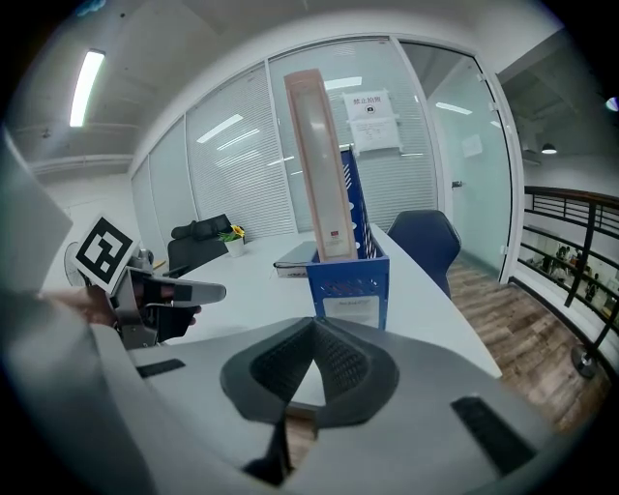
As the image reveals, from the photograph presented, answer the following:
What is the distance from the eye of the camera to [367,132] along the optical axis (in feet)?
2.571

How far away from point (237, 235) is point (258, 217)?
17.14 inches

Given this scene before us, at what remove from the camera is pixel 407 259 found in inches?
14.28

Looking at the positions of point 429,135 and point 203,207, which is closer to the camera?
point 429,135

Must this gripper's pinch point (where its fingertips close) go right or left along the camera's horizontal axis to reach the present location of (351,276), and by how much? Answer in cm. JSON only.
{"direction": "right", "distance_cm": 4.2}

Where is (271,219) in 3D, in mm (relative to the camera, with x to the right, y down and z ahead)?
(-334, -205, 1112)

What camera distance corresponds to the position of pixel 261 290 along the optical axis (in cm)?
35.5

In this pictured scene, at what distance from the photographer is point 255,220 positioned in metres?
1.141

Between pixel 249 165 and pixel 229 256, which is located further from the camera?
pixel 249 165

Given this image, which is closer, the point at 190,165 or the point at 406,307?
the point at 406,307

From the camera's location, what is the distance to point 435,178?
2.538ft

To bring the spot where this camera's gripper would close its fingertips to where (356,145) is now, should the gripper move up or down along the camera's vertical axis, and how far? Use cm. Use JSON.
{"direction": "up", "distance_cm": 71.1}

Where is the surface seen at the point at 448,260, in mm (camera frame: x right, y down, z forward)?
(710, 76, 613)

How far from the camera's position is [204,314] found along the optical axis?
0.916ft

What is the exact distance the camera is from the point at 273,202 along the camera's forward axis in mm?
1067

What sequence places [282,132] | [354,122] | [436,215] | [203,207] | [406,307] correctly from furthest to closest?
[203,207]
[282,132]
[354,122]
[436,215]
[406,307]

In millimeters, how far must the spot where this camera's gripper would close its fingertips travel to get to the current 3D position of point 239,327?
206

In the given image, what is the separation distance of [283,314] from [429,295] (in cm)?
26.9

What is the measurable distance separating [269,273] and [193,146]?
1.622 metres

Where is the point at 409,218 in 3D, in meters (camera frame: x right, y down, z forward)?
(0.559, -0.159, 0.761)

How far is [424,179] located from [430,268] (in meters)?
0.596

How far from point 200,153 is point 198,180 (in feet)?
0.871

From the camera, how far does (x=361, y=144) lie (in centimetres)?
81.8

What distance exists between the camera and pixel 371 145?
0.806 meters

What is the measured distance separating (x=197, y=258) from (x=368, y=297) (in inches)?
52.56

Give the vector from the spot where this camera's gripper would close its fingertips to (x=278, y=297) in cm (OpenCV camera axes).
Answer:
(-7.4, 6.2, 20.7)

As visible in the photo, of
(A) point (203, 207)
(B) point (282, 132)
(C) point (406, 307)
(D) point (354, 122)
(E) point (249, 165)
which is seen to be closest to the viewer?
(C) point (406, 307)
